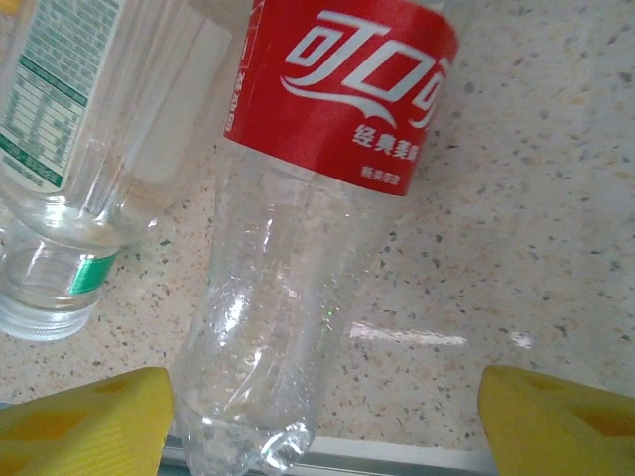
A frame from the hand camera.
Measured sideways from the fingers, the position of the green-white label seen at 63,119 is 8.1 cm left.
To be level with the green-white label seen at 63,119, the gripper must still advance 5.4 cm.
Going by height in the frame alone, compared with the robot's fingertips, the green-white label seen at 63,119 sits higher.
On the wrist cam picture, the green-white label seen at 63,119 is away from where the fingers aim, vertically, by 5.4 cm up.
